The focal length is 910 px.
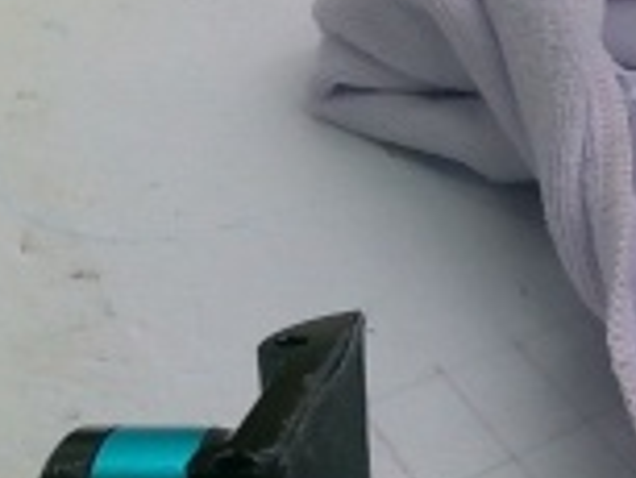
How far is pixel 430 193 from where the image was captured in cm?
22.6

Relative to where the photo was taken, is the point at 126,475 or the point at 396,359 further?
the point at 396,359

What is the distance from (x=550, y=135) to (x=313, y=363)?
11.6 centimetres

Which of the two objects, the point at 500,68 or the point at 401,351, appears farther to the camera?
the point at 500,68

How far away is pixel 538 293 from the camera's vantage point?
0.20 metres

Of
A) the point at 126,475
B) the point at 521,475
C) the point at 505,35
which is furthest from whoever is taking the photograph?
the point at 505,35

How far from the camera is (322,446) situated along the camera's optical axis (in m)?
0.08

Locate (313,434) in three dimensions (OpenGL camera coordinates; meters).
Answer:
(0.000, -0.017, -0.080)

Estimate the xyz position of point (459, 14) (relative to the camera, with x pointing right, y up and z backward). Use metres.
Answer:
(0.033, 0.052, -0.212)

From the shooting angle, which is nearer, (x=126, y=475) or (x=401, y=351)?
(x=126, y=475)

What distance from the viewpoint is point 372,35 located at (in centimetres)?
23.2

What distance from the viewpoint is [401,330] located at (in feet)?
0.61

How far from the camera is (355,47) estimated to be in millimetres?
240

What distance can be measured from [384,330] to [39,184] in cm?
8.2

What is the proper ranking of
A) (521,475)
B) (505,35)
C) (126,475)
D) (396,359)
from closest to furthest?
(126,475) → (521,475) → (396,359) → (505,35)

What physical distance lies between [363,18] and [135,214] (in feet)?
0.24

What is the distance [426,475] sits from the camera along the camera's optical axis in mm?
158

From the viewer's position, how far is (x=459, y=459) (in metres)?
0.16

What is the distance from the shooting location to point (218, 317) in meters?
0.18

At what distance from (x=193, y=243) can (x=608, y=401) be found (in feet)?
0.31

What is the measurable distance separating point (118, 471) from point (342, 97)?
17.5 centimetres

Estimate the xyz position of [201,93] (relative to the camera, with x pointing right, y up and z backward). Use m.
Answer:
(-0.028, 0.037, -0.248)

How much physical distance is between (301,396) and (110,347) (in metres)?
0.10
